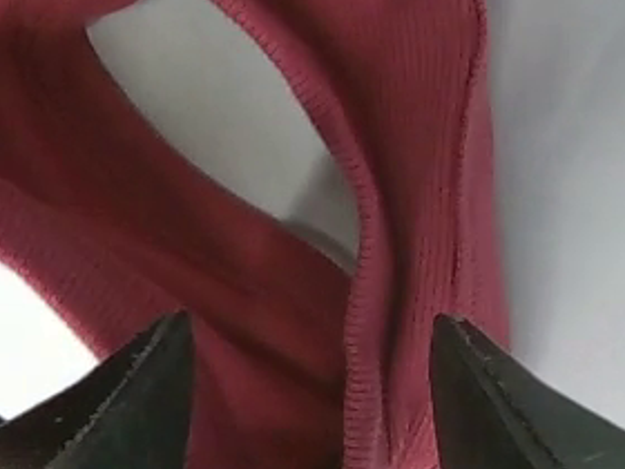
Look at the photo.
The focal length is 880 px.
the spot at (77, 204) depth (from camera)	177mm
camera-nearest of the spot at (18, 228) and the spot at (242, 340)	the spot at (18, 228)
the spot at (407, 12) z-depth	156mm
the spot at (556, 347) distance to camera	185mm
direct distance the spot at (556, 347)–the spot at (409, 27)	76mm
the spot at (431, 106) observed depth	159mm
